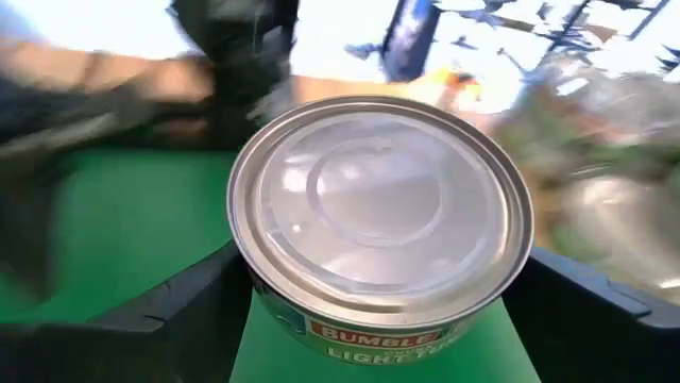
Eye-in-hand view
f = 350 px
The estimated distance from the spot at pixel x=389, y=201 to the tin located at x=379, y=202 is 0.3 cm.
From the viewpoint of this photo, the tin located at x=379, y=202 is 9.4 cm away.
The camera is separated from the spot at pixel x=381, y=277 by 8.2 cm.
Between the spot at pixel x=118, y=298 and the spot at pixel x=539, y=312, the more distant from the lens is the spot at pixel x=118, y=298.
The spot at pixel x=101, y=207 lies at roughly 30.7 cm from the camera.
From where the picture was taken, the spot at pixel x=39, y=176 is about 17.9 cm away.
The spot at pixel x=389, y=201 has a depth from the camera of 9.4 cm.
